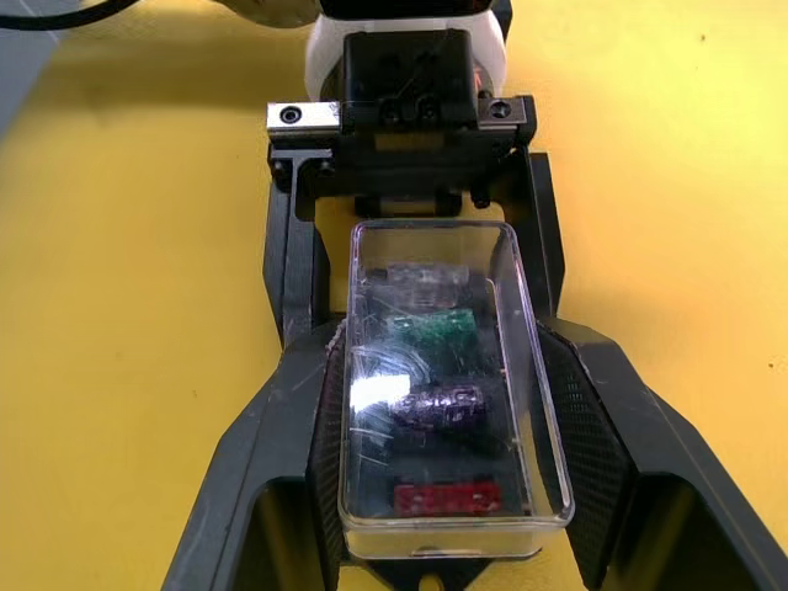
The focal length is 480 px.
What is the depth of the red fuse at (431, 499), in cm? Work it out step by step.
True size ≈ 1.7 cm
Edge pixels: (394, 501), (501, 497)
Apparent size = √((501 - 394)² + (501 - 497)²) = 107 px
Depth = focal length × true size / apparent size = 480 × 1.7 / 107 = 7.6 cm
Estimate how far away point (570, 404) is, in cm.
7.8
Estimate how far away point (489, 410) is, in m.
0.087
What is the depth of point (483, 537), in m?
0.075
